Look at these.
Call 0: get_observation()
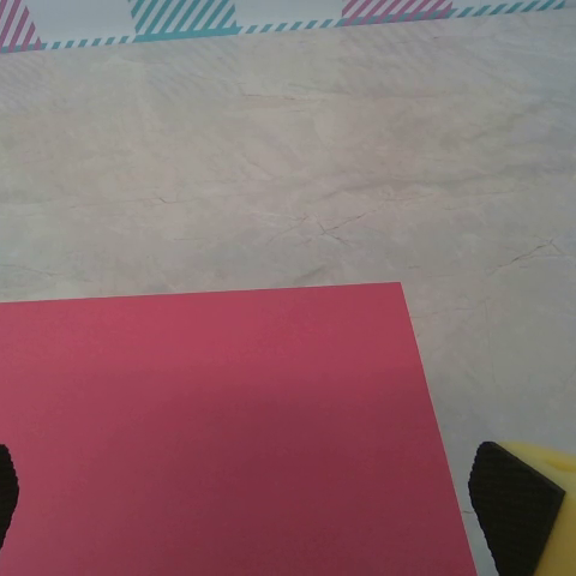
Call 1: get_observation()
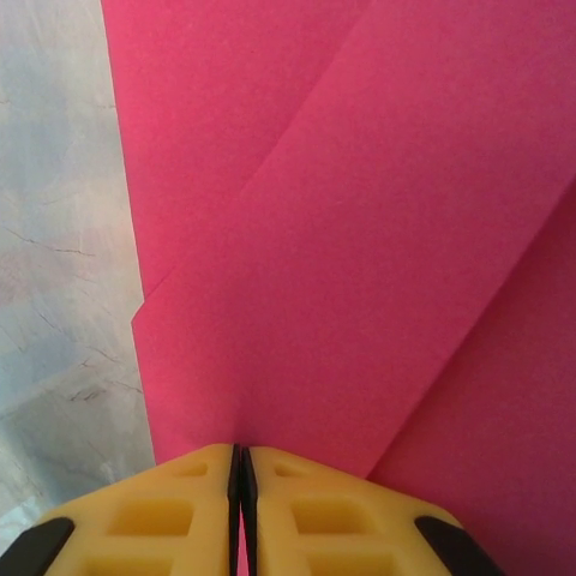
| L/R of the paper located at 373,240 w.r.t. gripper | Right. |
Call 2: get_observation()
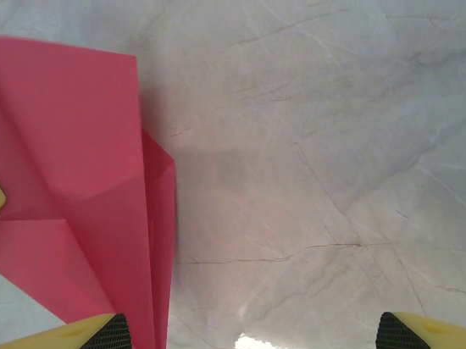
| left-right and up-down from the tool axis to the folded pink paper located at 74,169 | Left by 3.4 inches; up by 0.7 inches. |
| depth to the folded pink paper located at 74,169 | 6.3 inches. |
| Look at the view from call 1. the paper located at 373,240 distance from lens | 2.5 inches. |
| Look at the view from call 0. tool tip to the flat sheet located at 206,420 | 3.1 inches. |
